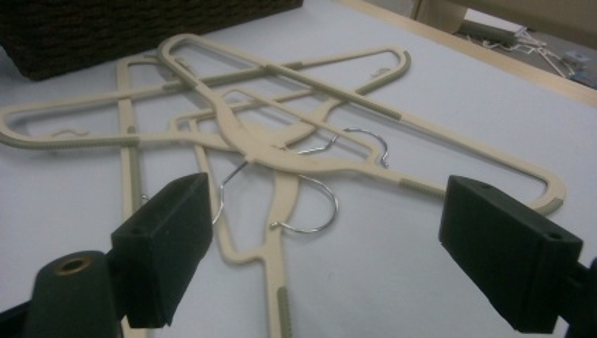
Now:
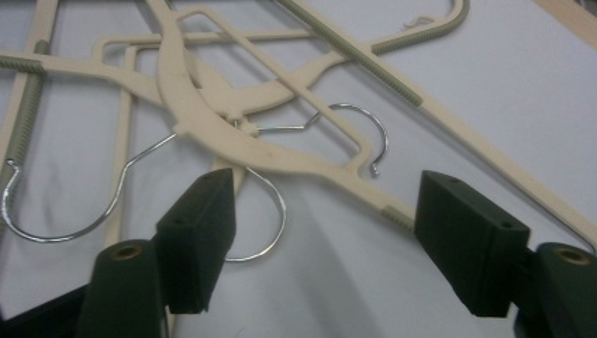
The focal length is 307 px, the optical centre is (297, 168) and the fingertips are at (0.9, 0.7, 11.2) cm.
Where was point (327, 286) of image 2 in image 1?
[378, 236]
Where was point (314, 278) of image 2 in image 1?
[367, 235]
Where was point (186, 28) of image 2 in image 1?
[227, 102]
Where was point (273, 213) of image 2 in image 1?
[326, 199]
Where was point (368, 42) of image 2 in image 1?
[352, 89]
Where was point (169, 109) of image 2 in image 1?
[237, 148]
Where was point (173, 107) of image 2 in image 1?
[240, 146]
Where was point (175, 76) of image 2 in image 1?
[233, 128]
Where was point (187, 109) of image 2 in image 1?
[250, 145]
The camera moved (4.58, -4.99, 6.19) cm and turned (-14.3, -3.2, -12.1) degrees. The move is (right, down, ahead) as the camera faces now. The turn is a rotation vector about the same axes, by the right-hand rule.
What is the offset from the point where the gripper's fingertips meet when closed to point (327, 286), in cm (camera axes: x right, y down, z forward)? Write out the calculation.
Same point in image 1: (378, 236)
Lens distortion: small
Without the rotation = (378, 236) rotated by (14.3, 3.2, 12.1) degrees = (386, 176)
Shift in y = 176 - 286 = -110 px
Pixels from centre = 176 - 168 = 8 px
Depth = (focal length · move down - pixels from centre · move ahead) / shift = (307 · (-4.99) - 8 · 6.19) / (-110) = (-1531.93 - 49.52) / (-110) = -1581.45 / (-110) = 14.4 cm
Right of the camera = (x - centre x) · depth / focal length = (327 - 297) · 14.4 / 307 = 1.4 cm
Down from the camera = (y - centre y) · depth / focal length = (286 - 168) · 14.4 / 307 = 5.5 cm
From the fingertips = (right, down, depth) - fingertips = (1.4, 5.5, 14.4) - (0.9, 0.7, 11.2) = (0.5, 4.8, 3.2) cm
Would closing now pinch that exact spot? no
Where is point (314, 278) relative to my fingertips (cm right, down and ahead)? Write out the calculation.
Same point in image 1: (367, 235)
Lens distortion: small
Without the rotation = (367, 235) rotated by (14.3, 3.2, 12.1) degrees = (376, 173)
Shift in y = 173 - 278 = -105 px
Pixels from centre = 173 - 168 = 5 px
Depth = (focal length · move down - pixels from centre · move ahead) / shift = (307 · (-4.99) - 5 · 6.19) / (-105) = (-1531.93 - 30.95) / (-105) = -1562.88 / (-105) = 14.9 cm
Right of the camera = (x - centre x) · depth / focal length = (314 - 297) · 14.9 / 307 = 0.8 cm
Down from the camera = (y - centre y) · depth / focal length = (278 - 168) · 14.9 / 307 = 5.3 cm
From the fingertips = (right, down, depth) - fingertips = (0.8, 5.3, 14.9) - (0.9, 0.7, 11.2) = (-0.1, 4.6, 3.7) cm
Would closing now pinch that exact spot? no
